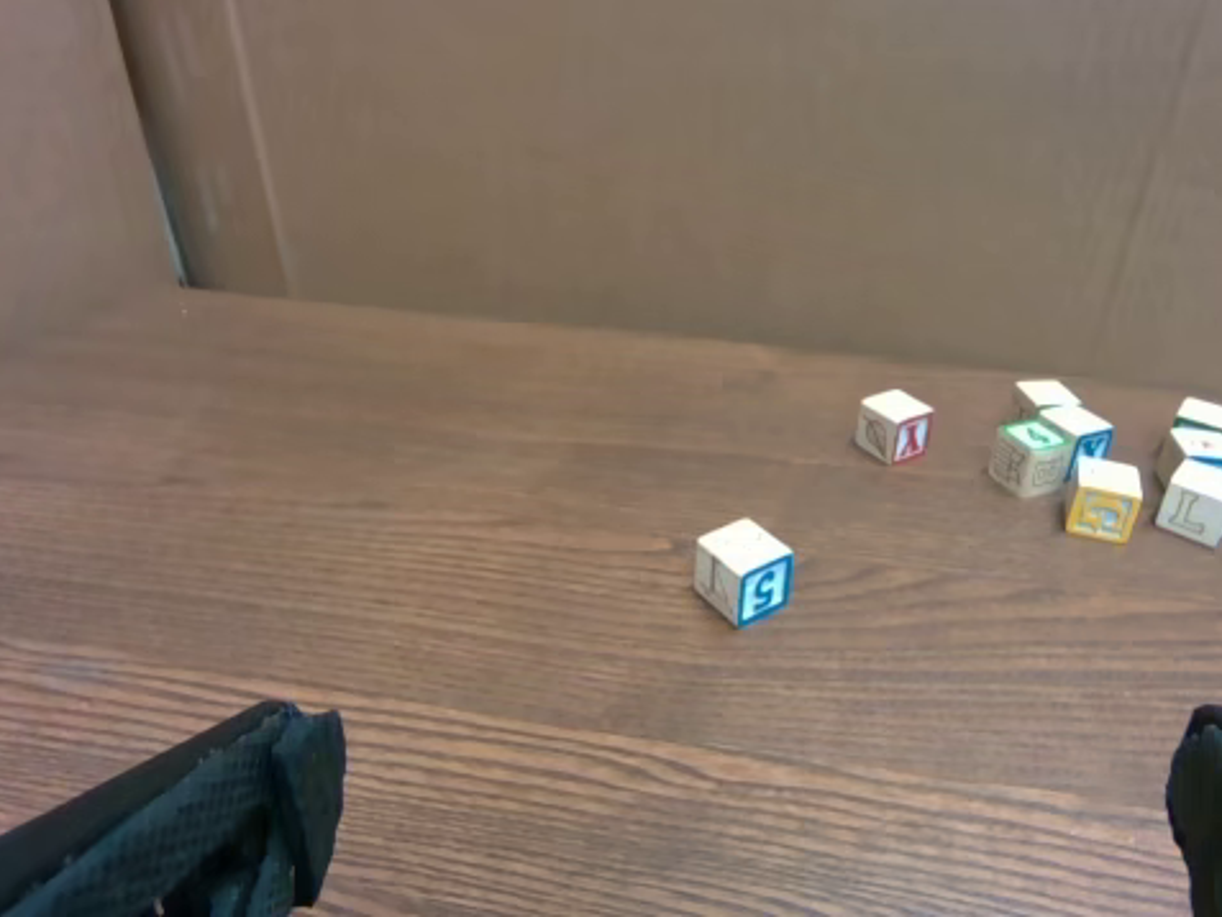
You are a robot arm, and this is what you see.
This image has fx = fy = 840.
> Jaw opening for the pale cube at (895, 418)? Roughly is fine.
Side to side, the width of the pale cube at (895, 418) is about 4 cm.
> Which of the two, the pale cube at (895, 418) or the white-sided cube at (741, 559), is further from the camera?
Of the pale cube at (895, 418) and the white-sided cube at (741, 559), the more remote from the camera is the pale cube.
> How wide is the white-sided cube at (741, 559), so I know how far to open the claw? Roughly is fine.
Measured across, the white-sided cube at (741, 559) comes to 5 cm.
